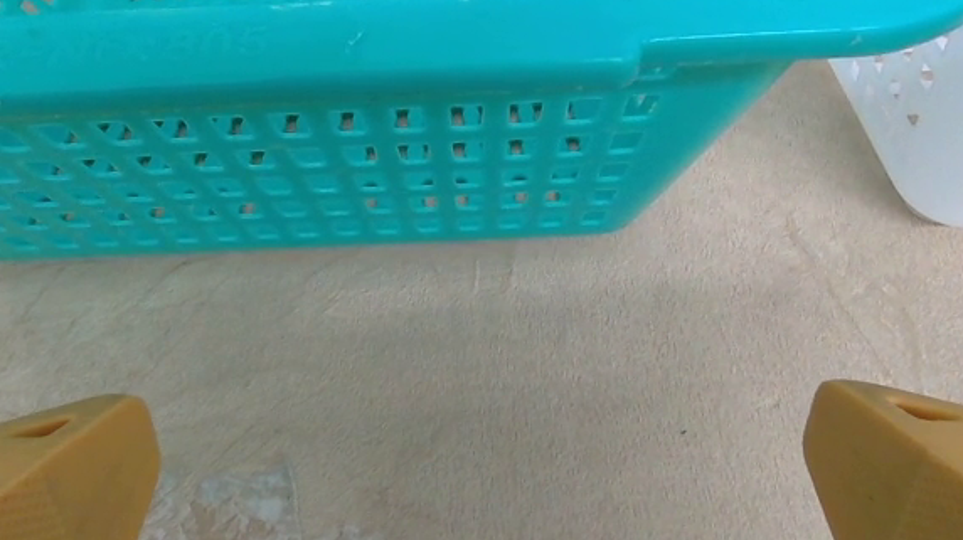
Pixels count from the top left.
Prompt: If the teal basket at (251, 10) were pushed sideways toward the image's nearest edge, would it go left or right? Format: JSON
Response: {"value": "left"}

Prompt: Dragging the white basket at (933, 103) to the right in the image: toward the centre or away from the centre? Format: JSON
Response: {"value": "away from the centre"}

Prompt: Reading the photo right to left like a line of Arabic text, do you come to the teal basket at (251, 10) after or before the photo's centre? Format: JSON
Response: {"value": "after"}

